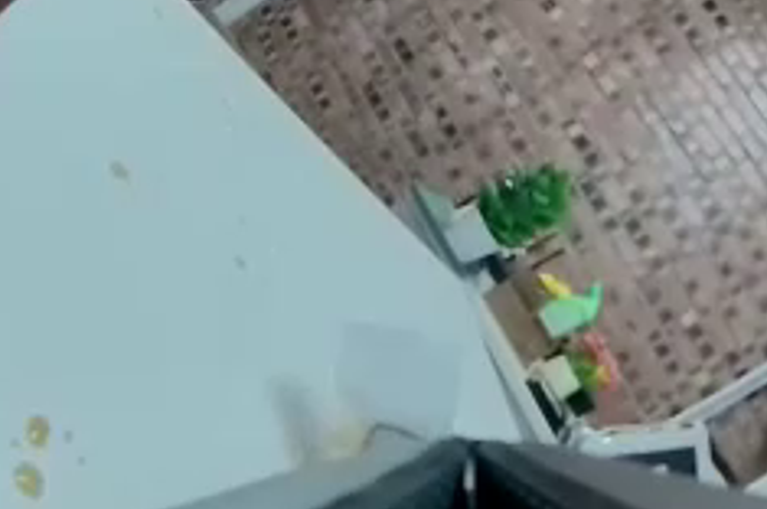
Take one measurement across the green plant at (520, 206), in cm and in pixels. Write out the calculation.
Real size ≈ 18.7 cm
Edge pixels: (487, 227), (568, 178)
Apparent size = √((568 − 487)² + (227 − 178)²) = 95 px
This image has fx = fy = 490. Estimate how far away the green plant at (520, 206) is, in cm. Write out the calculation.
Depth = focal length × real size / apparent size = 490 × 18.7 / 95 = 96.5 cm
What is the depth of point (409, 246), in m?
0.776
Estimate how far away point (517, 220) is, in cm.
97.3
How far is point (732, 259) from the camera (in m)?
1.448
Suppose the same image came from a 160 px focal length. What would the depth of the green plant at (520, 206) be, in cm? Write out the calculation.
Depth = focal length × real size / apparent size = 160 × 18.7 / 95 = 31.5 cm
